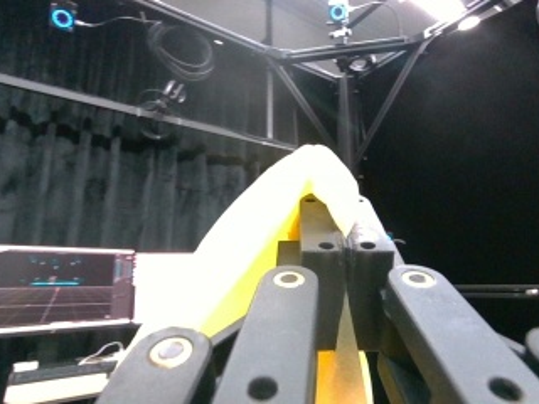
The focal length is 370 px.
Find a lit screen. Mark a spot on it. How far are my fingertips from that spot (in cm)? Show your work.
Where the fingertips would meet: pixel (326, 227), depth ≈ 11.4 cm
Lit screen: pixel (48, 292), depth ≈ 151.5 cm
Forward = object depth - fingertip depth = 151.5 - 11.4 = 140.1 cm
Right of the fingertips ≈ -104.4 cm
Down from the fingertips ≈ 36.3 cm
Straight-line distance = √(forward² + right² + down²) = √(140.1² + (-104.4)² + 36.3²) = 178.5 cm
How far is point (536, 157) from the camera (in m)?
1.11
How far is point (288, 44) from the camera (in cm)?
228.9
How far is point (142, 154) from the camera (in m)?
2.07
